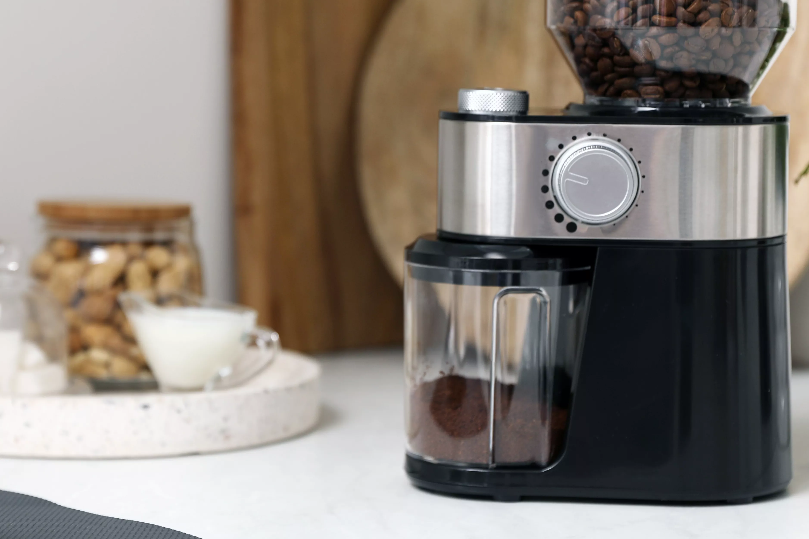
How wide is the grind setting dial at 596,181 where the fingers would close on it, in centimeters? 4.1 cm
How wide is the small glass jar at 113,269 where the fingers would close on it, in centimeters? 10.0 cm
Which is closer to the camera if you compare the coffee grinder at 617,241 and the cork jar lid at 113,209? the coffee grinder
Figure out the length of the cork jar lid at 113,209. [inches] 3.5 in
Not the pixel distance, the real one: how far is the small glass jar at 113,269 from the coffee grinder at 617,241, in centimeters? 33.8 cm
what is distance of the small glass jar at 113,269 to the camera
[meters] 1.079 m
